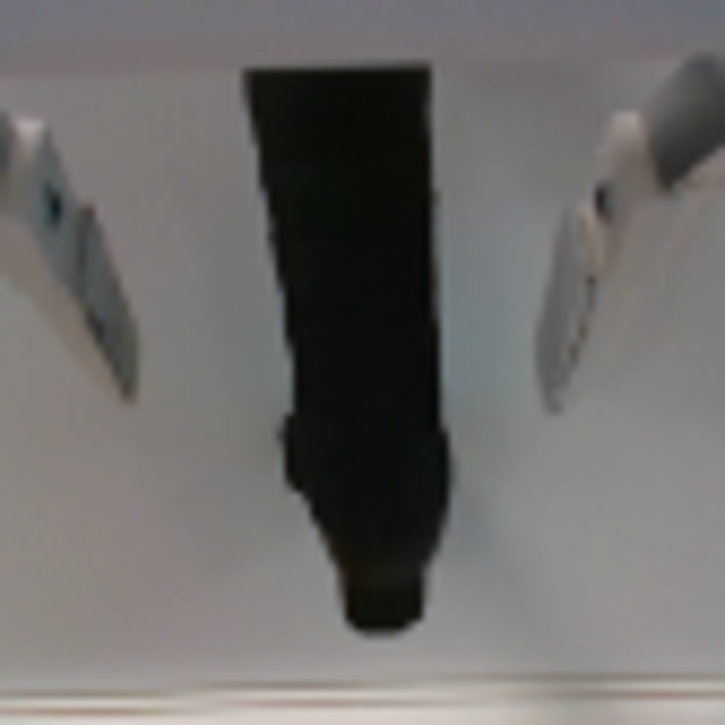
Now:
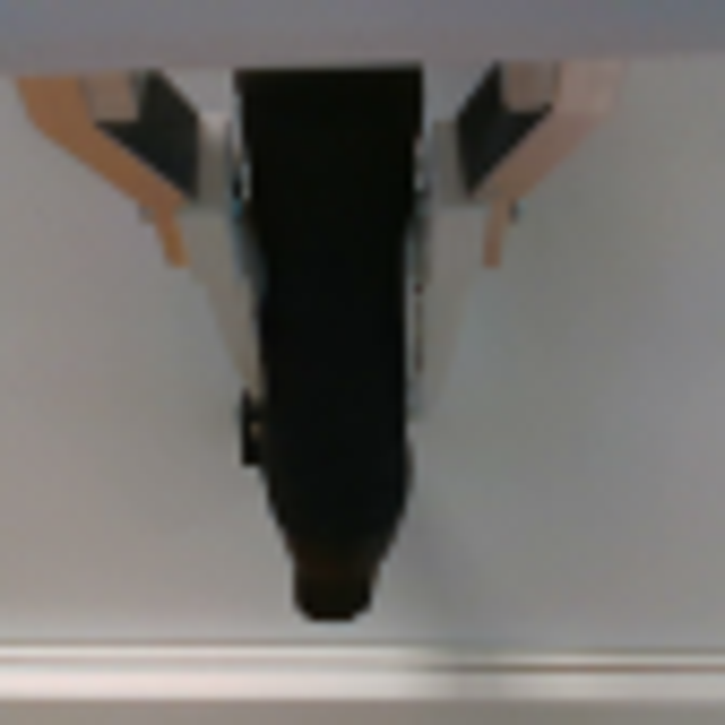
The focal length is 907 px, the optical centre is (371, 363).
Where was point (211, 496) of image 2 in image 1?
out of view
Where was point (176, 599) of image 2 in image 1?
out of view
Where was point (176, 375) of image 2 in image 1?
out of view
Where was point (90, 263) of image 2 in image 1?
out of view
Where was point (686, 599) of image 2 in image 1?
[264, 623]
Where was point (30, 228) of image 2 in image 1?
out of view
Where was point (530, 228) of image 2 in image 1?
out of view
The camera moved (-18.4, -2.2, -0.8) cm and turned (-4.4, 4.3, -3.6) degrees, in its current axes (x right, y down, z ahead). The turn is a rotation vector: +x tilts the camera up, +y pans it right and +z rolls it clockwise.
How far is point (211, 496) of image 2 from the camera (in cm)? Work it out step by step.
Match in image 1: out of view, so can't triangulate
Depth by eye: about 33.8 cm
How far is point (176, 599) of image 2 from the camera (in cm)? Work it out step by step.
Match in image 1: out of view, so can't triangulate
Depth by eye: about 36.5 cm
